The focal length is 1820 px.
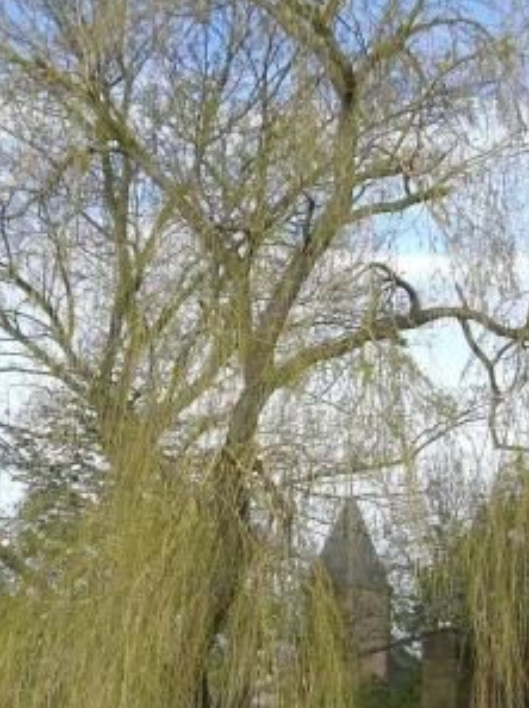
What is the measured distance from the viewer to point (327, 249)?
8316 mm

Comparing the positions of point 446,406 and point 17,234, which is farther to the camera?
point 17,234

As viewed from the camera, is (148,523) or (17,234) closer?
(148,523)

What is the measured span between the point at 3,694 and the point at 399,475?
2.02m

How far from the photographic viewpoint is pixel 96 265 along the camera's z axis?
353 inches

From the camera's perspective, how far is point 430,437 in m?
7.70

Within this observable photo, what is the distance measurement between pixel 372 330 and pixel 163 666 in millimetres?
1717

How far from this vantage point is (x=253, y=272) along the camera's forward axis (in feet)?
27.2

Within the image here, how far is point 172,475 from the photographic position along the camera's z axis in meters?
7.87

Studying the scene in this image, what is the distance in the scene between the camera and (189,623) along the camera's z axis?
25.7 feet

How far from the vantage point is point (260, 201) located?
8.56 m

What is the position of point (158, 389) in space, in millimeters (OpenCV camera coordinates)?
(-477, 162, 8194)

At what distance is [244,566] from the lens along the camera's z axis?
7872 mm

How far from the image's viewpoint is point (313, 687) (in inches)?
311

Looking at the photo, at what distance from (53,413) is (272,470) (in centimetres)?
145

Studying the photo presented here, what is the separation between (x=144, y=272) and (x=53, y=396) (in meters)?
0.79

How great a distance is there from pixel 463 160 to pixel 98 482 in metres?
2.23

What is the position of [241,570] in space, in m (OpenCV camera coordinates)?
(-0.10, 0.94, 7.87)

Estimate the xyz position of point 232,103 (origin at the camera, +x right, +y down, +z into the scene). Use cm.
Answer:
(-16, -125, 923)

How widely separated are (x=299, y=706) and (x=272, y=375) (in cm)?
145
